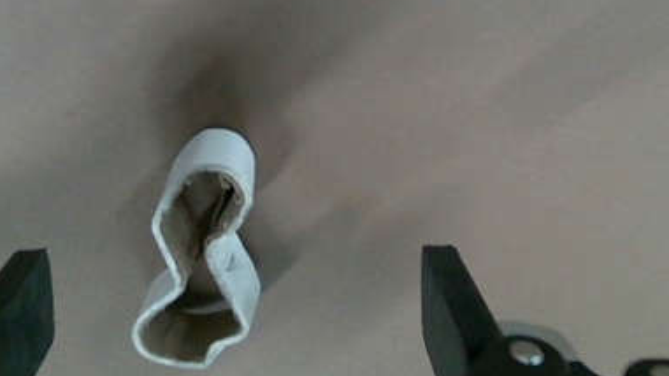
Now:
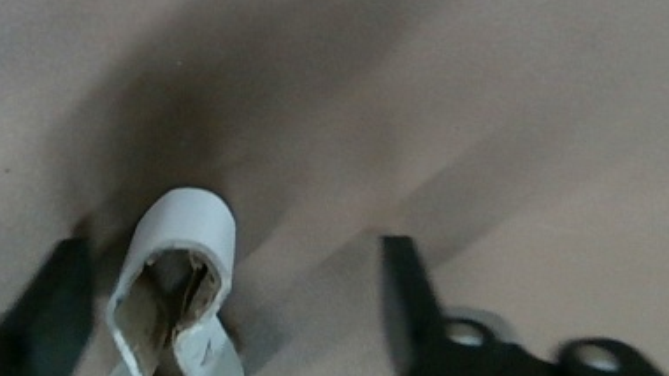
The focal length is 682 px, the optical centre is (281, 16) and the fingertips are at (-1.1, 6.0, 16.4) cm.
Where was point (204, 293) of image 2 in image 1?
[231, 210]
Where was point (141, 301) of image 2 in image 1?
[178, 220]
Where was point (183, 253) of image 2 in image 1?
[214, 177]
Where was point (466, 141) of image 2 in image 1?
[444, 92]
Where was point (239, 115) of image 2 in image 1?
[259, 68]
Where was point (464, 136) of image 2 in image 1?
[442, 88]
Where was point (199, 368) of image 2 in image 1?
[225, 272]
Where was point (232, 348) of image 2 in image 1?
[251, 265]
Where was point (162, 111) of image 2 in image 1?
[197, 64]
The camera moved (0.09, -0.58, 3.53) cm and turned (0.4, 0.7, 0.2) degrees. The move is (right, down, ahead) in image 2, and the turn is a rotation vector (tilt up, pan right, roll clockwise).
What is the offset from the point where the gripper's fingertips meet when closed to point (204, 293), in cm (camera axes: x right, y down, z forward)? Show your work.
In image 1: (231, 210)
Lens distortion: small
With the camera's turn undone = (231, 210) rotated by (-0.4, -0.7, -0.2) degrees = (223, 216)
Shift in y = 216 - 293 = -77 px
Pixels from centre = 216 - 16 = 200 px
Depth = (focal length * move down - pixels from centre * move ahead) / shift = (682 * (-0.58) - 200 * 3.53) / (-77) = (-395.56 - 706) / (-77) = -1101.56 / (-77) = 14.3 cm
Right of the camera = (x - centre x) * depth / focal length = (204 - 281) * 14.3 / 682 = -1.6 cm
Down from the camera = (y - centre y) * depth / focal length = (293 - 16) * 14.3 / 682 = 5.8 cm
From the fingertips = (right, down, depth) - fingertips = (-1.6, 5.8, 14.3) - (-1.1, 6.0, 16.4) = (-0.5, -0.2, -2.1) cm
If I closed now, would that point be between the fingertips? yes
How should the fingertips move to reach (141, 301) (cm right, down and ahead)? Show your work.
In image 1: (178, 220)
Lens distortion: small
With the camera's turn undone = (178, 220) rotated by (-0.4, -0.7, -0.2) degrees = (170, 226)
Shift in y = 226 - 301 = -75 px
Pixels from centre = 226 - 16 = 210 px
Depth = (focal length * move down - pixels from centre * move ahead) / shift = (682 * (-0.58) - 210 * 3.53) / (-75) = (-395.56 - 741.3) / (-75) = -1136.86 / (-75) = 15.2 cm
Right of the camera = (x - centre x) * depth / focal length = (141 - 281) * 15.2 / 682 = -3.1 cm
Down from the camera = (y - centre y) * depth / focal length = (301 - 16) * 15.2 / 682 = 6.4 cm
From the fingertips = (right, down, depth) - fingertips = (-3.1, 6.4, 15.2) - (-1.1, 6.0, 16.4) = (-2.0, 0.4, -1.2) cm
If I closed now, would that point be between the fingertips? maybe
